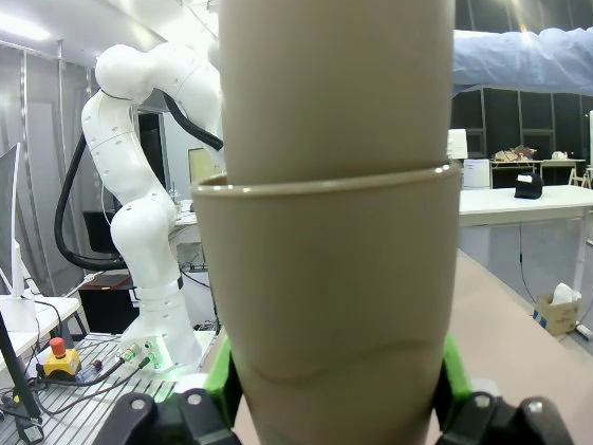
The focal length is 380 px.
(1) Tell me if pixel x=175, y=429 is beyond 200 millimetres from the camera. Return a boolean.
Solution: false
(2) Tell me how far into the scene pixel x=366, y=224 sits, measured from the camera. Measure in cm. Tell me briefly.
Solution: The estimated depth of pixel x=366, y=224 from the camera is 8.2 centimetres.
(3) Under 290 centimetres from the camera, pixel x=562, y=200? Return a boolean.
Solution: true
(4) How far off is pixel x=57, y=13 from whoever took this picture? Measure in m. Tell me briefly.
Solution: The depth of pixel x=57, y=13 is 2.377 metres.
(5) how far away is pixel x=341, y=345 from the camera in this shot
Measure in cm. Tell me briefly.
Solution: From the lens, pixel x=341, y=345 is about 9.3 centimetres away.
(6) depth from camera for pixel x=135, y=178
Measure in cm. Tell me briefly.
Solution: Pixel x=135, y=178 appears at a camera distance of 73.3 centimetres.
